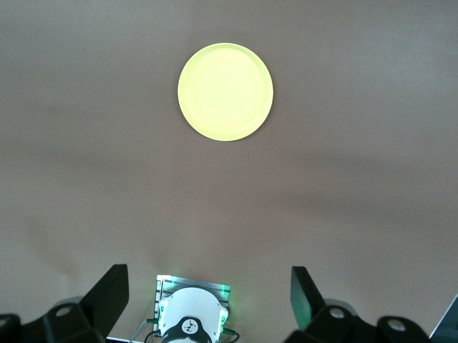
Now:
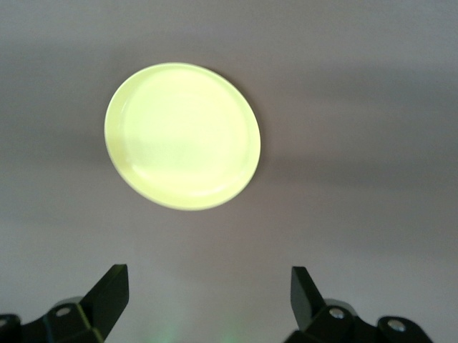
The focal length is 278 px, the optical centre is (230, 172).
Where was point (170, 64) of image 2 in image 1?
[228, 44]
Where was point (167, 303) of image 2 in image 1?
[186, 225]
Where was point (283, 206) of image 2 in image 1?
[280, 146]
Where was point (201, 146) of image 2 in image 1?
[235, 98]
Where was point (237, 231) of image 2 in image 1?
[248, 164]
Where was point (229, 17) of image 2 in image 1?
[263, 23]
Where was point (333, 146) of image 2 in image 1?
[314, 107]
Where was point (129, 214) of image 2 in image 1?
[176, 144]
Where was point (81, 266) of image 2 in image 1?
[128, 187]
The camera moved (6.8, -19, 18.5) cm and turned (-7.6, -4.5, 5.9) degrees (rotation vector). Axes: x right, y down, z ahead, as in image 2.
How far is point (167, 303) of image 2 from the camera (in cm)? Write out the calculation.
Match in image 1: (186, 225)
Lens distortion: small
Without the rotation = (186, 225) rotated by (7.6, 4.5, -5.9) degrees = (212, 190)
Disparity in y = 190 - 303 = -113 px
Pixels from centre = 190 - 172 = 18 px
Depth = (focal length × move down - pixels from centre × move ahead) / disparity = (278 × (-19) - 18 × 18.5) / (-113) = (-5282 - 333) / (-113) = -5615 / (-113) = 49.7 cm
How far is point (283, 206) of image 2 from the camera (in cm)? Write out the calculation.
Match in image 1: (280, 146)
Lens distortion: small
Without the rotation = (280, 146) rotated by (7.6, 4.5, -5.9) degrees = (299, 101)
Disparity in y = 101 - 206 = -105 px
Pixels from centre = 101 - 172 = -71 px
Depth = (focal length × move down - pixels from centre × move ahead) / disparity = (278 × (-19) - (-71) × 18.5) / (-105) = (-5282 - (-1313.5)) / (-105) = -3968.5 / (-105) = 37.8 cm
